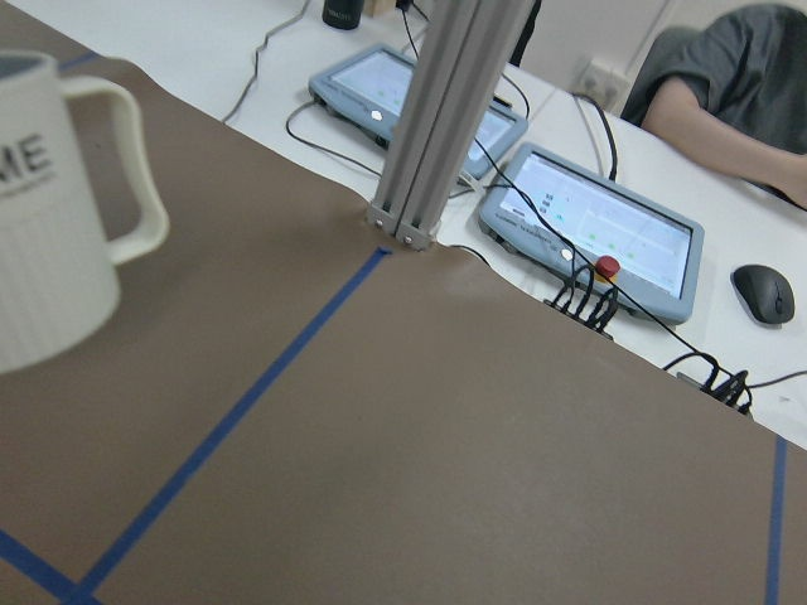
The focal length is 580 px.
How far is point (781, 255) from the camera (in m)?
0.941
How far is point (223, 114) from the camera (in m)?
0.801
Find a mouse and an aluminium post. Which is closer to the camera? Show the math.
Mouse: at (762, 293), depth ≈ 81.1 cm
Aluminium post: at (435, 126), depth ≈ 47.2 cm
Comparison: 47.2 < 81.1
Answer: aluminium post
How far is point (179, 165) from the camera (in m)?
0.557
